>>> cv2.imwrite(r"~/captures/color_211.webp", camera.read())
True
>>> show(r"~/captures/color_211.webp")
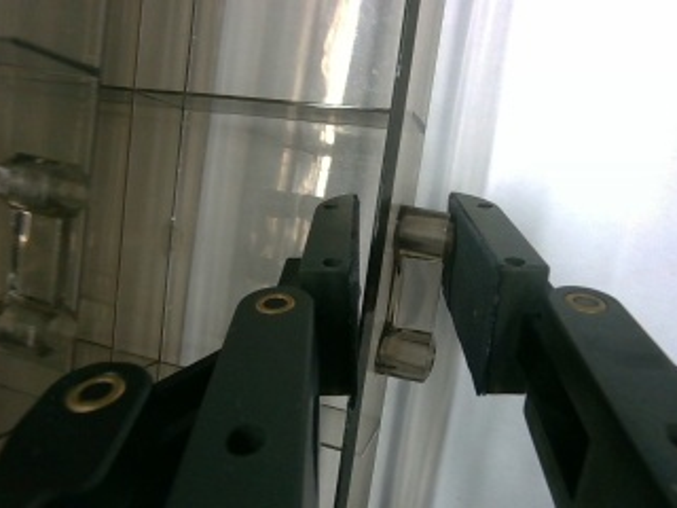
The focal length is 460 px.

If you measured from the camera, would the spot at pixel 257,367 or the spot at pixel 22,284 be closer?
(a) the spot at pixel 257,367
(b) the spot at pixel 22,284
a
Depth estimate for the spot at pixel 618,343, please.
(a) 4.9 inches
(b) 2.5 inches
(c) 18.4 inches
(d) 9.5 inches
b
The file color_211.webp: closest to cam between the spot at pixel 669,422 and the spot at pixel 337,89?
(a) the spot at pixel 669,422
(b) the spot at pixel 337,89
a
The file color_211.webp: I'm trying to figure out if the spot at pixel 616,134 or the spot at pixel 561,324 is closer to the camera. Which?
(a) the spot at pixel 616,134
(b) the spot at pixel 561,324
b
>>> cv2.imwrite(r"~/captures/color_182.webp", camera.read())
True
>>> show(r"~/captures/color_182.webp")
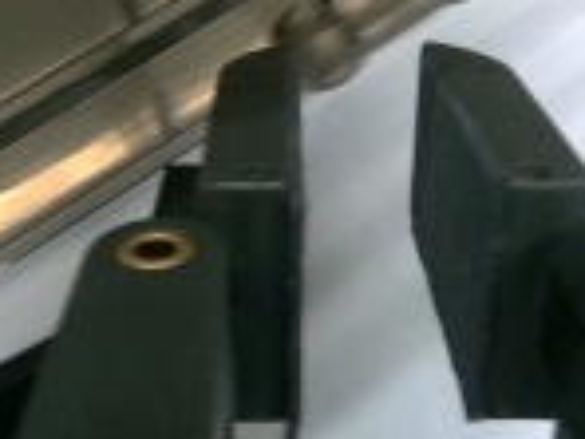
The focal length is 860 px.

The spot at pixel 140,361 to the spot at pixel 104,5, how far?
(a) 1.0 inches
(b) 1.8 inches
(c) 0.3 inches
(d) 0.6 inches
b
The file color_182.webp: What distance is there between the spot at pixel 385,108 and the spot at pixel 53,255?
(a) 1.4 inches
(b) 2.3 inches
b
